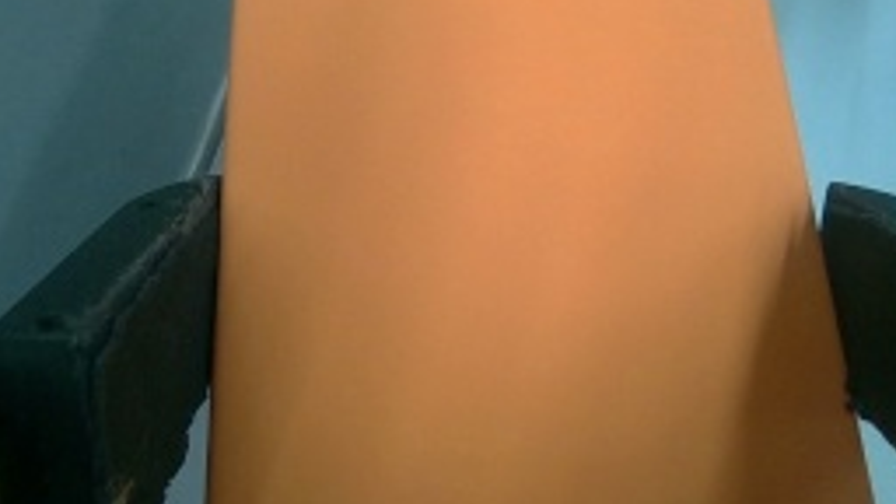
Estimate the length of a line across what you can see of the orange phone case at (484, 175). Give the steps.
Physical size ≈ 6.6 cm
Edge pixels: (225, 175), (803, 175)
Size in the image = 803 − 225 = 578 px
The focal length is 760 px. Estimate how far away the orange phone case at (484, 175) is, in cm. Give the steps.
Distance = focal length × physical size / size in the image = 760 × 6.6 / 578 = 8.7 cm
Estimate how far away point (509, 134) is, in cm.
8.7
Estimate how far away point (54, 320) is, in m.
0.06
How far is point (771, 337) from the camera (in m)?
0.08
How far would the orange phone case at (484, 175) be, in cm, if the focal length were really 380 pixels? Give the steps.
Distance = focal length × physical size / size in the image = 380 × 6.6 / 578 = 4.3 cm
